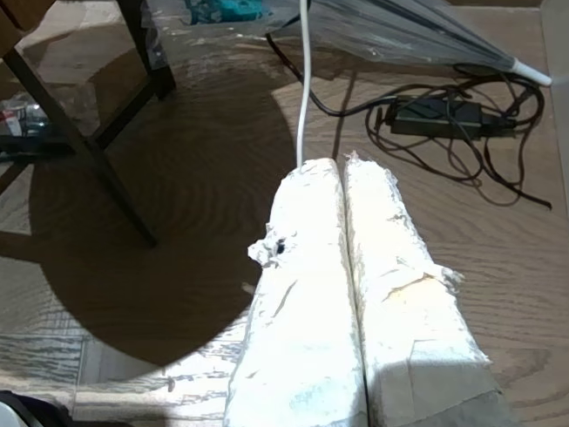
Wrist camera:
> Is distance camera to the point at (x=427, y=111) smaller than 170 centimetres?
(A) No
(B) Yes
(B) Yes
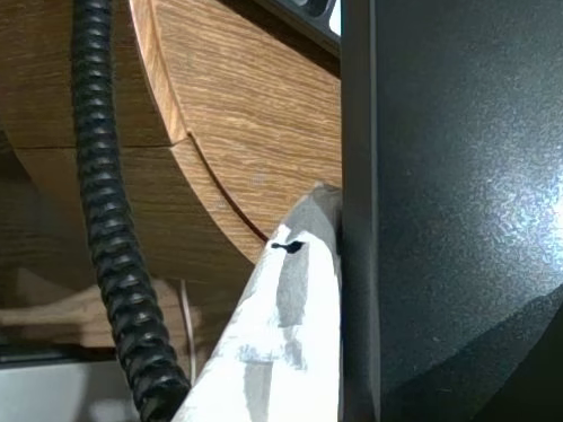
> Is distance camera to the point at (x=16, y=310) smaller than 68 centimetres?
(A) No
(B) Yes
(A) No
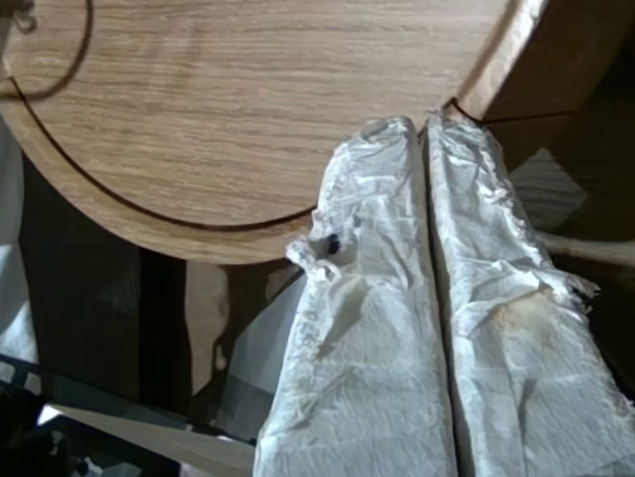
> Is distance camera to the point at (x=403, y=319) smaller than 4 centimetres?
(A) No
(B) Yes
(A) No
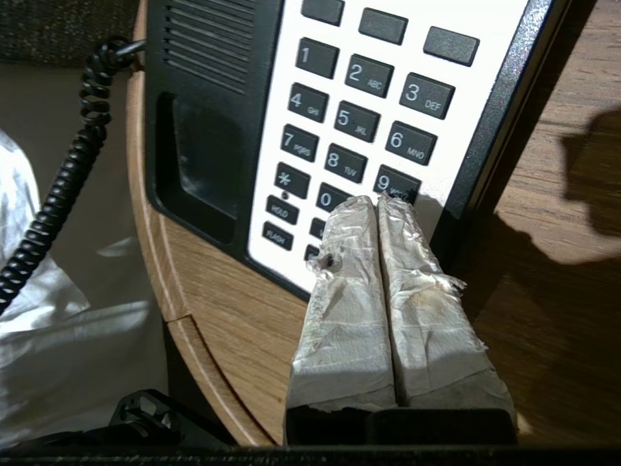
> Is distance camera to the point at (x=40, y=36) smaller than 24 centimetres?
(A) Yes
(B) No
(B) No
